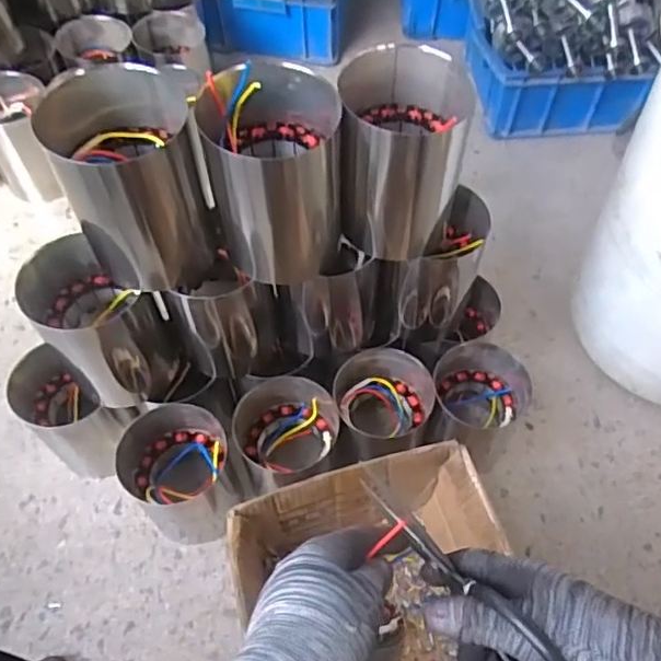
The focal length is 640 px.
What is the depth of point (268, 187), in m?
0.56
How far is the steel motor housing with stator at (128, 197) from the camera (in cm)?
60.0
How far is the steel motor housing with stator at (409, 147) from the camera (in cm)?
64.6
